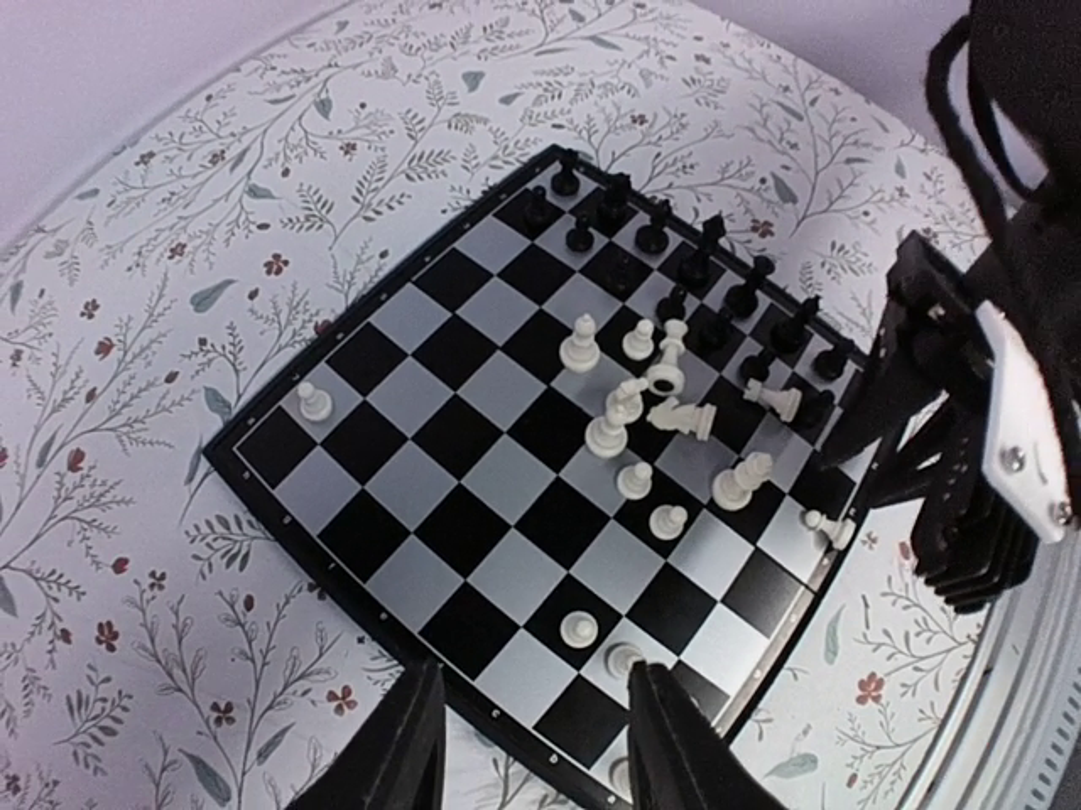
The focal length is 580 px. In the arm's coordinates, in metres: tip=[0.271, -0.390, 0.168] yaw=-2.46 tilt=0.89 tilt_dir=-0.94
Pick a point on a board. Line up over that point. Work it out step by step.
Board: at (448, 505)
Spot straight below the gripper: (514, 668)
Gap right in the image ≈ -0.029 m
Gap up in the image ≈ 0.072 m
Image right, in the arm's axes = (cos(yaw), sin(yaw)) = (cos(-2.46), sin(-2.46)) = (-0.777, -0.630)
Image up, in the arm's axes = (-sin(yaw), cos(yaw)) = (0.630, -0.777)
Move = gap right · image right + gap up · image up = -0.029 · (-0.777, -0.630) + 0.072 · (0.630, -0.777) = (0.068, -0.038) m
Goal = tip + move = (0.271, -0.390) + (0.068, -0.038) = (0.339, -0.428) m
Distance to move = √(0.068² + (-0.038)²) = 0.078 m
Already lined up (within 0.02 m)? 0.078 ≥ 0.02, so no
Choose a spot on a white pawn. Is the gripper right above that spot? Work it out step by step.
White pawn: at (580, 353)
Spot straight below the gripper: (514, 668)
Gap right in the image ≈ 0.030 m
Gap up in the image ≈ 0.143 m
Image right, in the arm's axes = (cos(yaw), sin(yaw)) = (cos(-2.46), sin(-2.46)) = (-0.777, -0.630)
Image up, in the arm's axes = (-sin(yaw), cos(yaw)) = (0.630, -0.777)
Move = gap right · image right + gap up · image up = 0.030 · (-0.777, -0.630) + 0.143 · (0.630, -0.777) = (0.067, -0.130) m
Goal = tip + move = (0.271, -0.390) + (0.067, -0.130) = (0.338, -0.520) m
Distance to move = √(0.067² + (-0.130)²) = 0.146 m
Lined up (within 0.02 m)? 0.146 ≥ 0.02, so no
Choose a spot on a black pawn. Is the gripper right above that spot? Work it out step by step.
Black pawn: at (580, 237)
Spot straight below the gripper: (514, 668)
Gap right in the image ≈ 0.033 m
Gap up in the image ≈ 0.220 m
Image right, in the arm's axes = (cos(yaw), sin(yaw)) = (cos(-2.46), sin(-2.46)) = (-0.777, -0.630)
Image up, in the arm's axes = (-sin(yaw), cos(yaw)) = (0.630, -0.777)
Move = gap right · image right + gap up · image up = 0.033 · (-0.777, -0.630) + 0.220 · (0.630, -0.777) = (0.113, -0.192) m
Goal = tip + move = (0.271, -0.390) + (0.113, -0.192) = (0.384, -0.582) m
Distance to move = √(0.113² + (-0.192)²) = 0.223 m
Lined up (within 0.02 m)? 0.223 ≥ 0.02, so no
